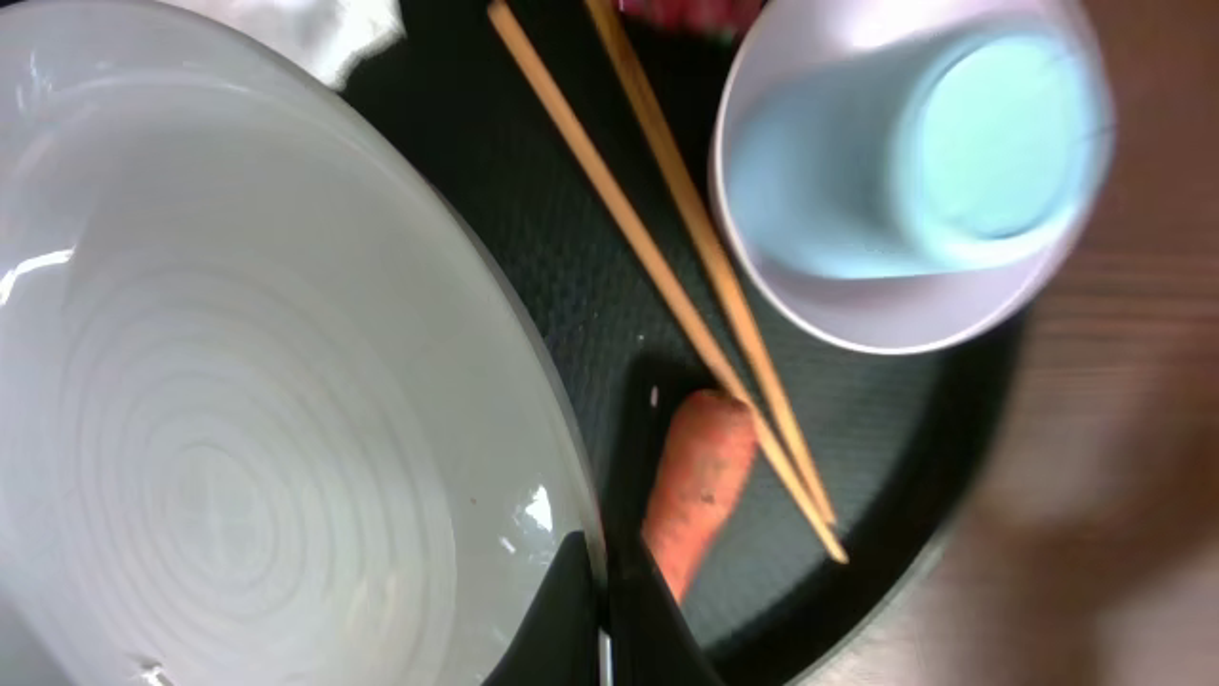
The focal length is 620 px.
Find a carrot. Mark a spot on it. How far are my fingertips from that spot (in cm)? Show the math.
Where the fingertips would meet: pixel (606, 563), depth ≈ 9.5 cm
Carrot: pixel (713, 439), depth ≈ 21.0 cm
Forward = object depth - fingertip depth = 21.0 - 9.5 = 11.5 cm
Right of the fingertips ≈ 3.5 cm
Down from the fingertips ≈ -0.2 cm
Total distance = √(forward² + right² + down²) = √(11.5² + 3.5² + (-0.2)²) = 12.0 cm
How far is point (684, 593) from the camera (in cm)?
25.0
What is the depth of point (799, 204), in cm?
18.0
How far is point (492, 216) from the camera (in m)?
0.215
